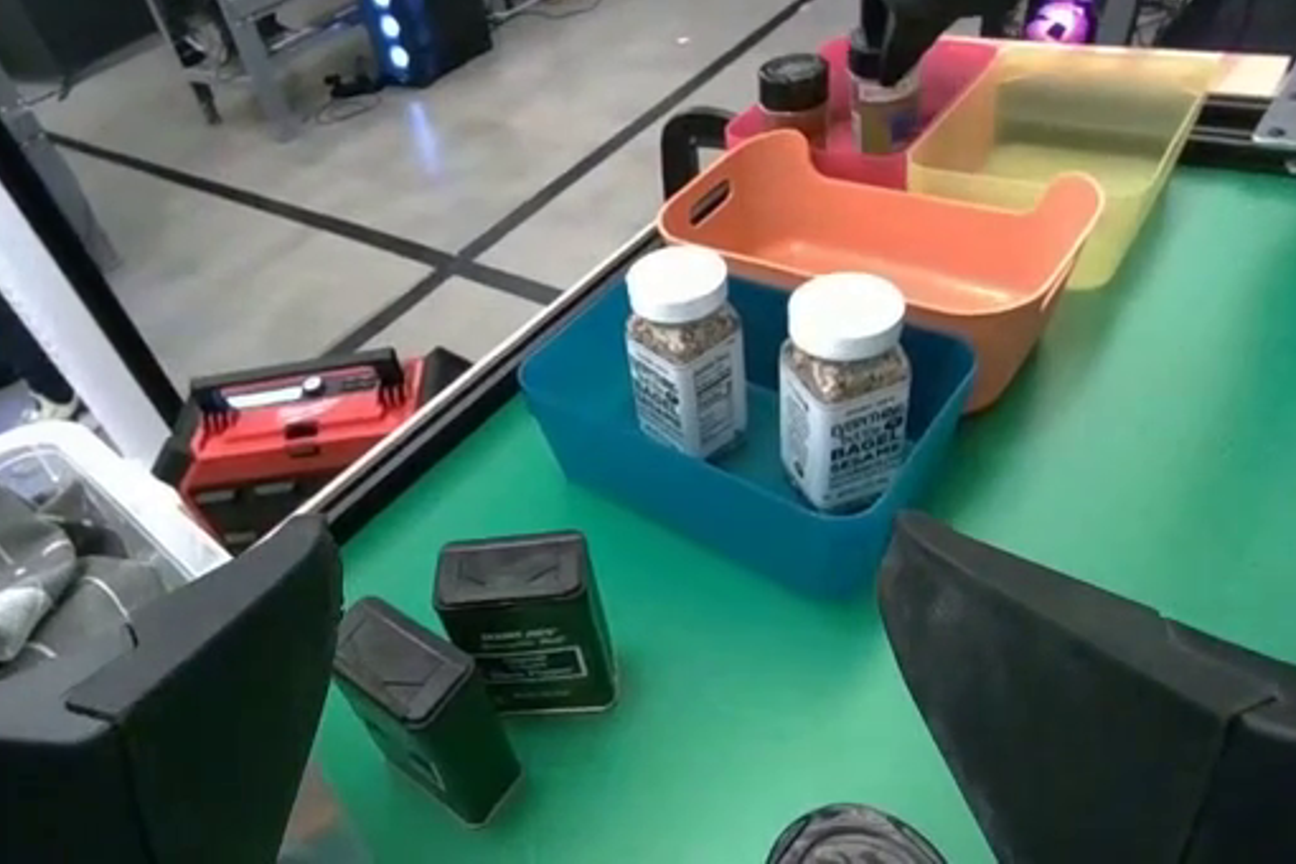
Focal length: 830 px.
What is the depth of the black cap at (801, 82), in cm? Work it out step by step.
True size ≈ 4.1 cm
Edge pixels: (761, 82), (827, 82)
Size in pixels = 827 - 761 = 66 px
Distance from the camera = focal length * true size / size in pixels = 830 * 4.1 / 66 = 51.6 cm
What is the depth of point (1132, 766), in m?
0.067
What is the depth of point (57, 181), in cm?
260.4
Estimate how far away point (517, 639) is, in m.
0.309
